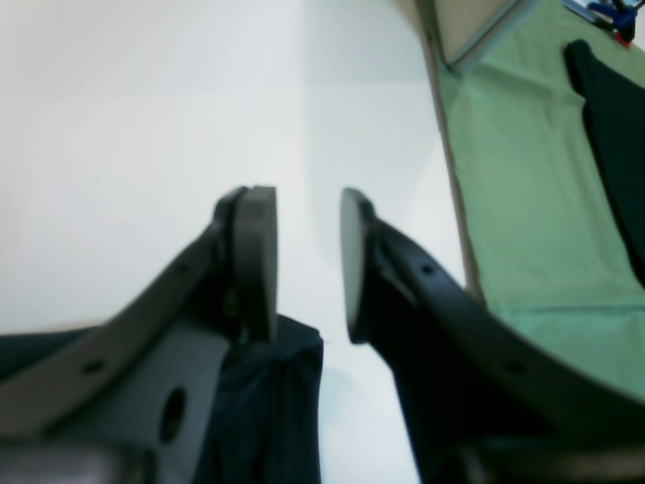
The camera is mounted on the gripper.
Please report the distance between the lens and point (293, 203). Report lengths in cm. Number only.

25.4

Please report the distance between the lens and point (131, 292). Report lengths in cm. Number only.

19.3

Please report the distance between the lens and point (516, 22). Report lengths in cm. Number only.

32.0

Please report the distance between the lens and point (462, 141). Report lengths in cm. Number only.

34.0

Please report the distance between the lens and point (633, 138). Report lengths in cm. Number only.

49.0

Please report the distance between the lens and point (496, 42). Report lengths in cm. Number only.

33.9

